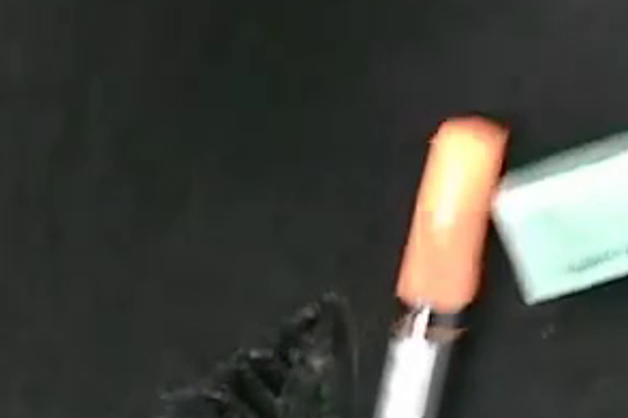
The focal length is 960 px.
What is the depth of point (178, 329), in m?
0.15
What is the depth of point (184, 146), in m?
0.14
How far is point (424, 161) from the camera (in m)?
0.14
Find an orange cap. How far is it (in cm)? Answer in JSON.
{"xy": [441, 269], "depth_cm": 13.7}
